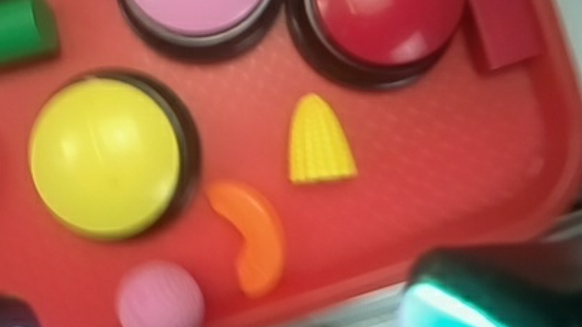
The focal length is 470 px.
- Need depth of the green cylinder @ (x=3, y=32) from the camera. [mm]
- 228 millimetres
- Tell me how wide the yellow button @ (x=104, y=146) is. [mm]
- 71 millimetres
